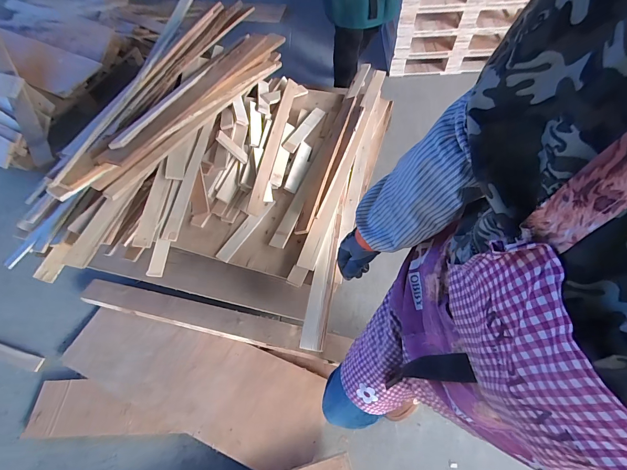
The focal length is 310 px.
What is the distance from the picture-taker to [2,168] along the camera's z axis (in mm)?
1517

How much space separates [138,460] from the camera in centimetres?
105.1

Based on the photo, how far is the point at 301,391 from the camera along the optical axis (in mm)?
1065

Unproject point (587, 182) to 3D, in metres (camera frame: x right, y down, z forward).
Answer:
(0.143, -0.027, 0.161)

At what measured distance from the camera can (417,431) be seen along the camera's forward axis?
1.048 meters

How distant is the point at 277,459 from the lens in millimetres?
992

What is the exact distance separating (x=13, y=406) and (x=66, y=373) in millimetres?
215

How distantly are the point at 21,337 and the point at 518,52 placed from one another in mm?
1784

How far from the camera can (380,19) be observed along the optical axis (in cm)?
148.3

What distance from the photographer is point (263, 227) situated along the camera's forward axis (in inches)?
45.68

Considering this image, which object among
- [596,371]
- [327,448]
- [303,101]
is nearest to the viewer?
[596,371]

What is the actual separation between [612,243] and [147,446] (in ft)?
4.528

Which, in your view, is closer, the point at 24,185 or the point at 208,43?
the point at 208,43

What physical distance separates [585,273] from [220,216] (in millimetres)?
1132

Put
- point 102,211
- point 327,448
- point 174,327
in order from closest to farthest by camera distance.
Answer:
1. point 102,211
2. point 327,448
3. point 174,327

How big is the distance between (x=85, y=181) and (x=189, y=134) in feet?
1.248

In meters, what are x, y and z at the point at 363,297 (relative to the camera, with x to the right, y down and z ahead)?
(0.198, 0.248, 1.231)

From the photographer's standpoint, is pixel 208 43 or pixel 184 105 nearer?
pixel 184 105

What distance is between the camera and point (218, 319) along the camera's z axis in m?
1.174

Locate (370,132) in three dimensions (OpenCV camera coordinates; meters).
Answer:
(0.253, -0.457, 1.373)

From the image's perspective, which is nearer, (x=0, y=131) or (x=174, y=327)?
(x=174, y=327)

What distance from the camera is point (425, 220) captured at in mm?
409

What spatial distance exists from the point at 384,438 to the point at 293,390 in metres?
0.344
